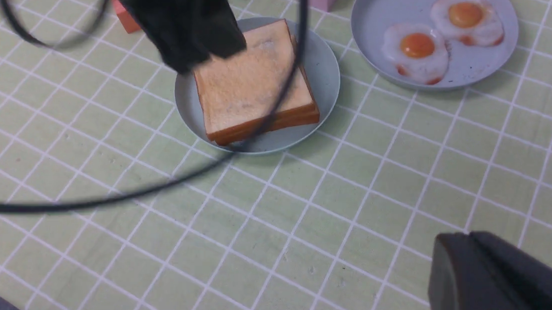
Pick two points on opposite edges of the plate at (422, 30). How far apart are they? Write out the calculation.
Physical span ≈ 18.5 cm
Opposite edges: (352, 30), (518, 30)
Span in the image = 518 - 352 = 166 px
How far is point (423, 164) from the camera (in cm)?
46.6
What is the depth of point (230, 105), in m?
0.467
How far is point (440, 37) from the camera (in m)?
0.530
